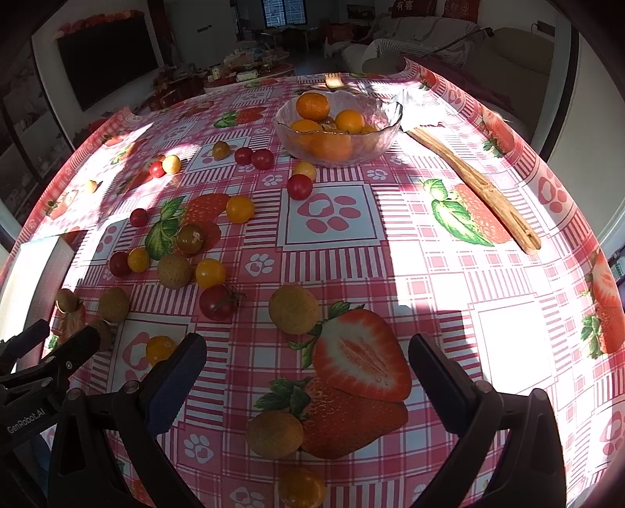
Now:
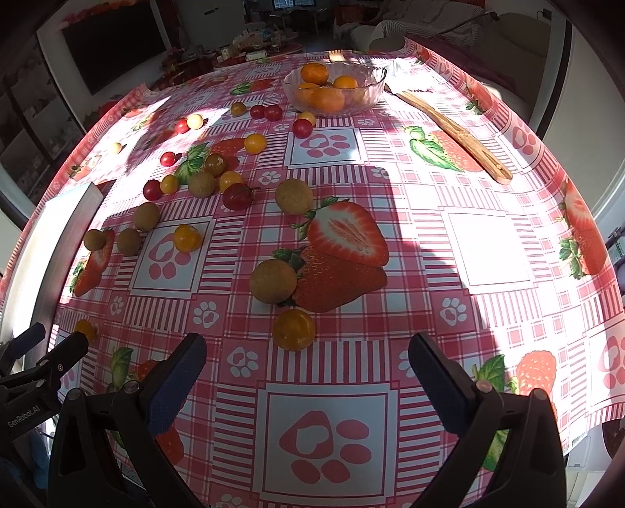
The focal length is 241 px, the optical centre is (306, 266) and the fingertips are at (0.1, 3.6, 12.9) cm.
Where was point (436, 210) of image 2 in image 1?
[466, 310]
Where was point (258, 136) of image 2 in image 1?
[244, 198]
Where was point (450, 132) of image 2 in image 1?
[474, 187]
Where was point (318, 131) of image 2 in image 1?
[319, 189]
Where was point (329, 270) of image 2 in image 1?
[341, 410]
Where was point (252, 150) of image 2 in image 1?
[237, 218]
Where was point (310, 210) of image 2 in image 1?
[315, 325]
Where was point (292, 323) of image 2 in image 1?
[299, 487]
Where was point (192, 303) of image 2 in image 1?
[180, 432]
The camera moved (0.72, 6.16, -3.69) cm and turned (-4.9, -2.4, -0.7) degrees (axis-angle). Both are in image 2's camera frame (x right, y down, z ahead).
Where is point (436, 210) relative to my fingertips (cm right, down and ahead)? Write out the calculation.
In image 1: (466, 310)
Lens distortion: too large to triangulate
Depth by eye ≈ 16.0 cm
Right of the camera ≈ 9.9 cm
Down from the camera ≈ -4.3 cm
Offset = (right, down, depth) − fingertips = (9.9, -4.3, 16.0) − (0.1, 3.6, 12.9) = (9.8, -7.9, 3.1) cm
Is that point where the fingertips would close? no
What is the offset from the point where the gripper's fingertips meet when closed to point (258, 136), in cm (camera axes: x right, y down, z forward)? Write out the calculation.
In image 1: (244, 198)
Lens distortion: too large to triangulate
Depth by eye ≈ 20.6 cm
Right of the camera ≈ -4.6 cm
Down from the camera ≈ -12.6 cm
Offset = (right, down, depth) − fingertips = (-4.6, -12.6, 20.6) − (0.1, 3.6, 12.9) = (-4.7, -16.2, 7.7) cm
Is that point where the fingertips would close? no
